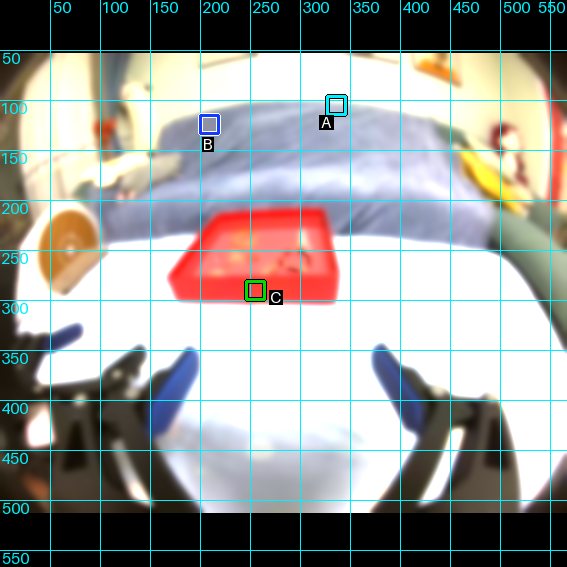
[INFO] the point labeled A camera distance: 1045 mm
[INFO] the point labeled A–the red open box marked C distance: 1445 mm
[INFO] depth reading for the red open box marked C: 281 mm
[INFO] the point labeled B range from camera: 1167 mm
